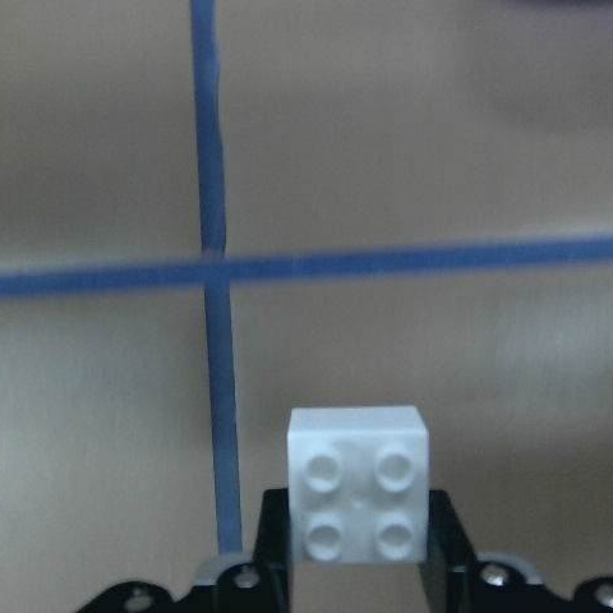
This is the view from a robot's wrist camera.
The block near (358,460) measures 33 millimetres across.
